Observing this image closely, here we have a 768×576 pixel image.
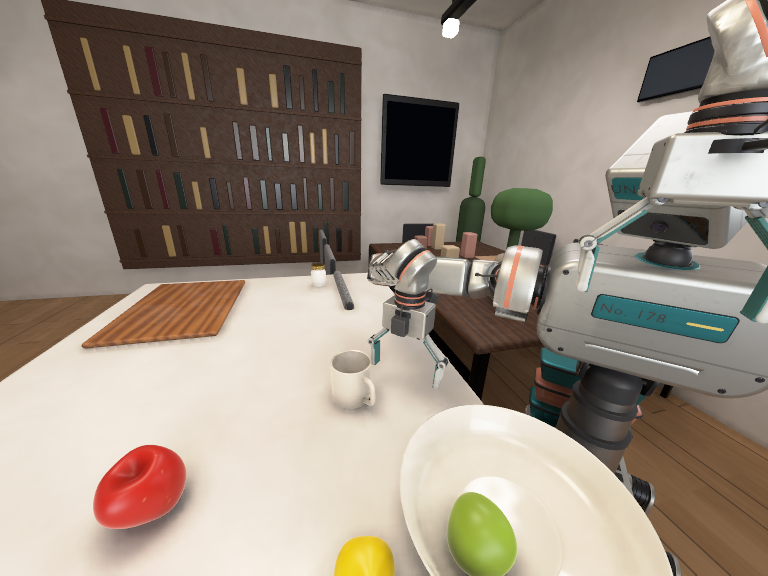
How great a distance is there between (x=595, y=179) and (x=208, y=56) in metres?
3.851

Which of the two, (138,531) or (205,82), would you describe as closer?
(138,531)

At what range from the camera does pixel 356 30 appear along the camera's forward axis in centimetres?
313.0

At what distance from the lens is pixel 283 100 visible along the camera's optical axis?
304.6cm

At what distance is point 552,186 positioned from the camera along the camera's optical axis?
9.643 feet

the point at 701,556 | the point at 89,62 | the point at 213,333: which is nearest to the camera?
the point at 213,333

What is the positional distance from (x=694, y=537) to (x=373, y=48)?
4.568 metres

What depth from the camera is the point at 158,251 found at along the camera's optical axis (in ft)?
10.595

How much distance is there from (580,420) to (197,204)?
12.453 feet

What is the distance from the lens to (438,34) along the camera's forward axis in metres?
3.352

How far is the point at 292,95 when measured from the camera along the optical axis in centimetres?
305.2

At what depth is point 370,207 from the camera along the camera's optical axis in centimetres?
385.2

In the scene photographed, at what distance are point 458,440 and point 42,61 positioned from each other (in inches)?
179.35

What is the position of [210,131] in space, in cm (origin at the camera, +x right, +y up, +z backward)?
(-183.6, 165.6, -297.2)

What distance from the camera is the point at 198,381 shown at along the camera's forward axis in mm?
679

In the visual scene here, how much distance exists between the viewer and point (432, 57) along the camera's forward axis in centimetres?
342.0

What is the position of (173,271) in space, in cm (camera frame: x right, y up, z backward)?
(-261.2, 20.5, -348.5)

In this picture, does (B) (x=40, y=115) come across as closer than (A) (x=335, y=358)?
No

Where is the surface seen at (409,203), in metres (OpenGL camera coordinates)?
(0.361, 1.197, -3.977)

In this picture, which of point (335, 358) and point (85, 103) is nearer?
point (335, 358)

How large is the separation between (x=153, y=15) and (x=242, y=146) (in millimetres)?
1203

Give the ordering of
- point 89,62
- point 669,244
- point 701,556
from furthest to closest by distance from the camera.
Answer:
point 89,62, point 701,556, point 669,244

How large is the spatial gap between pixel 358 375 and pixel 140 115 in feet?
12.266
